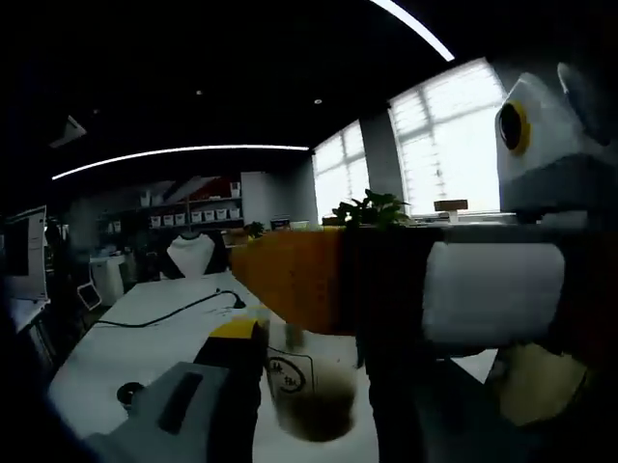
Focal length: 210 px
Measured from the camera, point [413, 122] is 2.17 metres away.
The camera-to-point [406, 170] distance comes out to 2.43 metres.
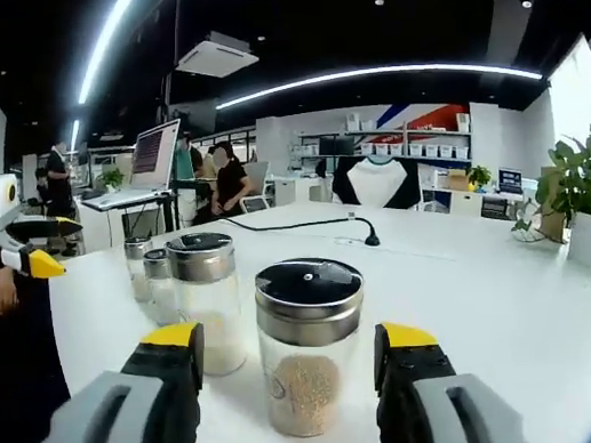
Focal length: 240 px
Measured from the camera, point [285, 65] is 3.50 metres away.
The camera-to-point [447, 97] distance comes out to 3.78 metres.
